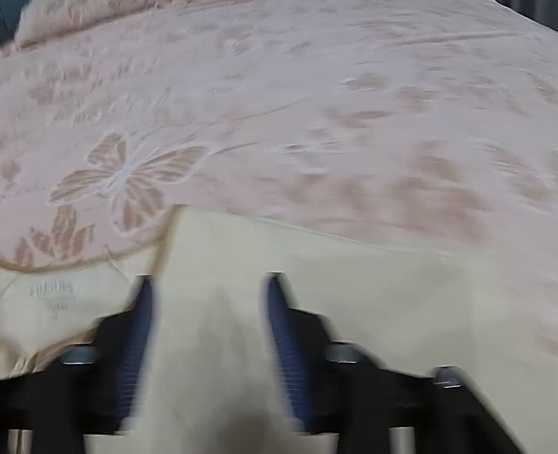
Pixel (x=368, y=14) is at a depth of 64.7 cm.
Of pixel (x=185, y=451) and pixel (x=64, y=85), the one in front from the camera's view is pixel (x=185, y=451).
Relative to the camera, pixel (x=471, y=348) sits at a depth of 16.9 cm.
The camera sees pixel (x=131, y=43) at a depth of 60.3 cm.
